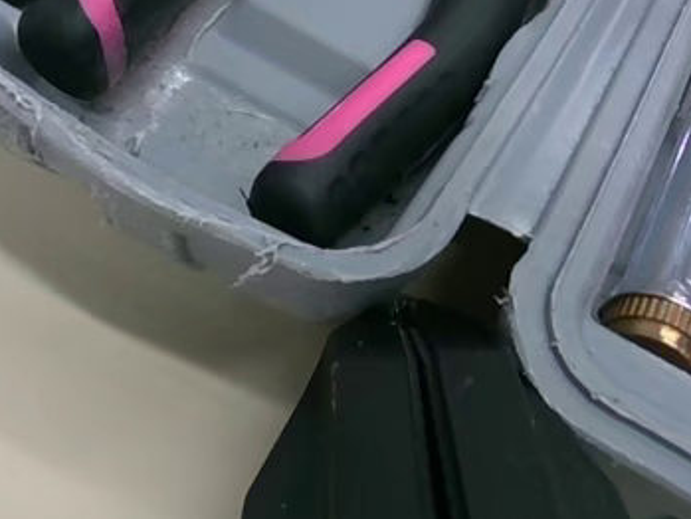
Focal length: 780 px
> For this image, determine the depth of the surface at (406,270). I need it in inches. Reply in plain English.
From where the picture was taken, the surface at (406,270) is about 3.2 inches away.
> nearer the camera? the surface at (563,102) or the surface at (347,415)
Reply in plain English.
The surface at (563,102) and the surface at (347,415) differ in depth, and the closer of them is the surface at (347,415).
> Could you tell me how far apart the surface at (335,141) and the surface at (406,270) really are, in inches? Reply in plain English.
The Euclidean distance from the surface at (335,141) to the surface at (406,270) measures 0.7 inches.
> Tell me how far it is between the surface at (644,107) and the surface at (40,442). I need it in inches. Reply in plain English.
Taking depth into account, the surface at (644,107) and the surface at (40,442) are 3.4 inches apart.
> what depth is the surface at (335,141) at
I need it in inches. Reply in plain English.
The distance from the camera to the surface at (335,141) is 3.6 inches.
> camera to the surface at (644,107) distance pls
I need it in inches. Reply in plain English.
The camera's distance to the surface at (644,107) comes out to 4.0 inches.
> From the viewpoint of this shot, is the surface at (335,26) under 8.5 inches away? (Y/N)
Y.
